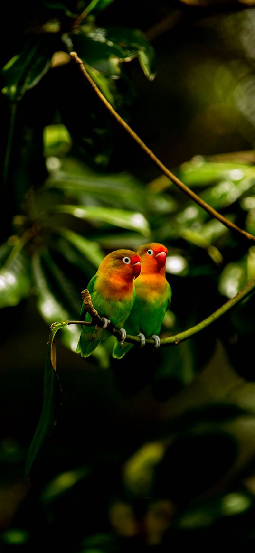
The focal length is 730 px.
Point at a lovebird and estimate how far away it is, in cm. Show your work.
Position in the image: (147, 298)
Edge pixels: (120, 358), (161, 244)
Size in pixels = √((161 − 120)² + (358 − 244)²) = 121 px
Physical size ≈ 13.3 cm
Distance = focal length × physical size / size in pixels = 730 × 13.3 / 121 = 80.2 cm
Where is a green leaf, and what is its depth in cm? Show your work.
Position in the image: (47, 403)
Edge pixels: (28, 483), (61, 322)
Size in pixels = √((61 − 28)² + (483 − 322)²) = 164 px
Physical size ≈ 16.2 cm
Distance = focal length × physical size / size in pixels = 730 × 16.2 / 164 = 72.1 cm
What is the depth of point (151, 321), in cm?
81.0
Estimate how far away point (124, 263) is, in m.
0.733
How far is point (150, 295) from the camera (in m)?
0.801
